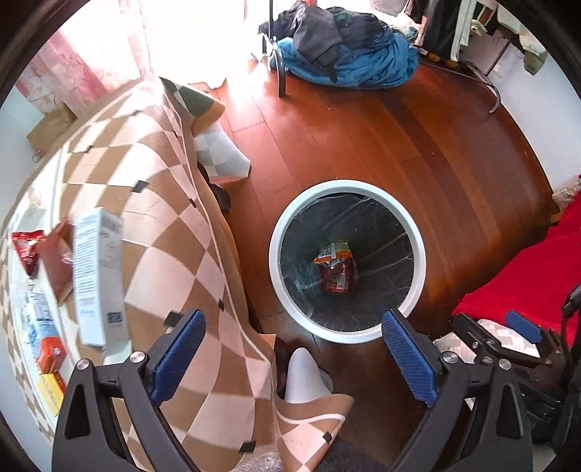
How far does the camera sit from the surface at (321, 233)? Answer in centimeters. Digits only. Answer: 47.6
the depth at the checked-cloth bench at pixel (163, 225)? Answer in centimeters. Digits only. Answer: 16.2
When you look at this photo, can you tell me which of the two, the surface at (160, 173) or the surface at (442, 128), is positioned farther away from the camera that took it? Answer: surface at (442, 128)
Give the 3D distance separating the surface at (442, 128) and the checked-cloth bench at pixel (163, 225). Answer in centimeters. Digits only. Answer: 105.3
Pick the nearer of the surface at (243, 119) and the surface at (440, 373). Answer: surface at (440, 373)
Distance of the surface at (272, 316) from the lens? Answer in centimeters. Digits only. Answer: 55.6
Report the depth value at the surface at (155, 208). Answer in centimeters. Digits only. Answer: 16.1
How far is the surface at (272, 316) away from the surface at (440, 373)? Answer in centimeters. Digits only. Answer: 52.8
